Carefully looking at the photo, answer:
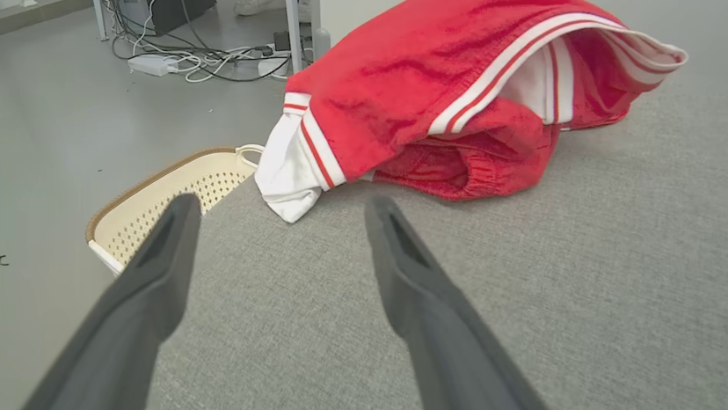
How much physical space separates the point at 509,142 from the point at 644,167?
4.19 inches

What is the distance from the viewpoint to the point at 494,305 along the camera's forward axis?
0.740ft

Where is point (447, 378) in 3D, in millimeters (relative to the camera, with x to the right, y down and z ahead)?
(12, 26, 69)

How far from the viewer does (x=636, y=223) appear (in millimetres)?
261

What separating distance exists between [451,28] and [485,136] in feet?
0.222

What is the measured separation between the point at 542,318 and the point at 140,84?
1.339 meters

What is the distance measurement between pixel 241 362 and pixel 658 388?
0.590 ft

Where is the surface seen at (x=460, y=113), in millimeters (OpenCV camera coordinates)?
(52, -50, 242)

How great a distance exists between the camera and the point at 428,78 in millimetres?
261

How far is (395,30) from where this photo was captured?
28.0cm

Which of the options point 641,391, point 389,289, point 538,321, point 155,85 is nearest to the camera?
point 389,289

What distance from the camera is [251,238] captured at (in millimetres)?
267

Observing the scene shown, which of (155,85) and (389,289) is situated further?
(155,85)

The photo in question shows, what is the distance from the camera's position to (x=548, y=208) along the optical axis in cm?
27.5

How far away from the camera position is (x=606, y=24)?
0.773 feet

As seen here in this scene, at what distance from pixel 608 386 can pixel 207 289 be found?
196 millimetres

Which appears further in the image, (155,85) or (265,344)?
(155,85)

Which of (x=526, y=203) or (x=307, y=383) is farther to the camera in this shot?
(x=526, y=203)

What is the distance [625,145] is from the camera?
1.063ft

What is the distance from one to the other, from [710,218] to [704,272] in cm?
4.5

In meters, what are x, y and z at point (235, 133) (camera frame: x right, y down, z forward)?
(-0.301, -0.168, 0.974)

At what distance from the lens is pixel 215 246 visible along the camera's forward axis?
0.862 ft

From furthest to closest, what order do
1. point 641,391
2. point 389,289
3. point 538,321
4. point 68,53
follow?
1. point 68,53
2. point 538,321
3. point 641,391
4. point 389,289
